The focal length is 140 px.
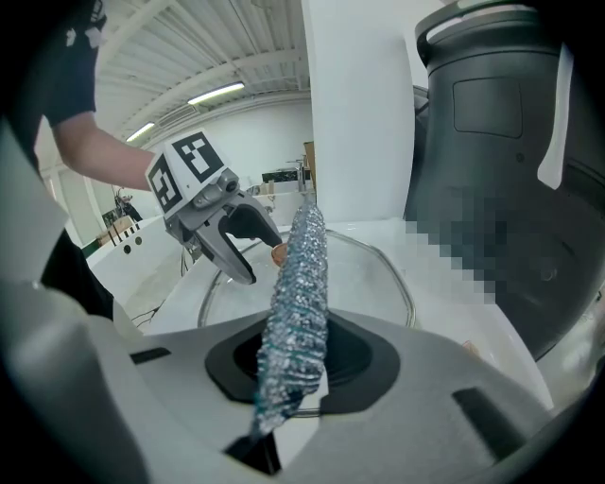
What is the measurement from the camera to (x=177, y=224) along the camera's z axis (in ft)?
0.45

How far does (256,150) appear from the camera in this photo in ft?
12.17

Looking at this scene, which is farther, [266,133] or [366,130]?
[266,133]

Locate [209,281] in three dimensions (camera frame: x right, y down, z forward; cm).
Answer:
(-16.9, 7.9, 21.9)

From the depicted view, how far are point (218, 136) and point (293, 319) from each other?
526.7cm

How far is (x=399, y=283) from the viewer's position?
0.629 ft

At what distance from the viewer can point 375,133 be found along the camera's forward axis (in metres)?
0.27

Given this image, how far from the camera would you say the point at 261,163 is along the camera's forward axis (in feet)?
12.77

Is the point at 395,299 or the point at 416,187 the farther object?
the point at 416,187

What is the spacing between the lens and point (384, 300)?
188 mm

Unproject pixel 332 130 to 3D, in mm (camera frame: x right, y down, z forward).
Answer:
(61, -236, 271)

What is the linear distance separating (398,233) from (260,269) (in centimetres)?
31.5

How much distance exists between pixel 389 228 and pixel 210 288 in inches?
15.69

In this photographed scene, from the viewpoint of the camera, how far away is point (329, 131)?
0.27m

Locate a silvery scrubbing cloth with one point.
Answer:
(298,303)

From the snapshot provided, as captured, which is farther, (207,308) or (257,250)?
(257,250)

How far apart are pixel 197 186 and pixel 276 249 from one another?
0.385 ft

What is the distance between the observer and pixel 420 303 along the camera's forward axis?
0.16 meters
